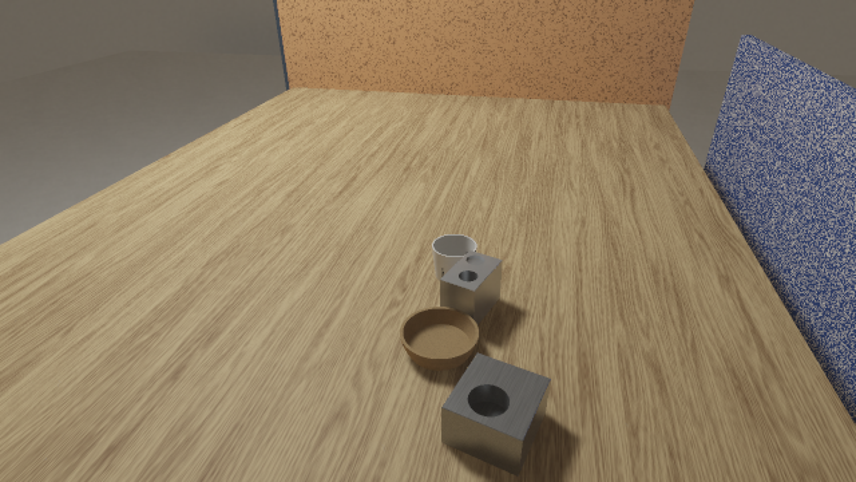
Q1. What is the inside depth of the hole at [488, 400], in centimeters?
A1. 2.0 cm

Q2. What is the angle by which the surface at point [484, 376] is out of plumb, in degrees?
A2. 90°

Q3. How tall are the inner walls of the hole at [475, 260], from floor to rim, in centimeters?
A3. 0.4 cm

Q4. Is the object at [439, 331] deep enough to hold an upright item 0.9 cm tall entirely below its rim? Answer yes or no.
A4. Yes

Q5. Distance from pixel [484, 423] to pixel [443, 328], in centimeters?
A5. 16.0 cm

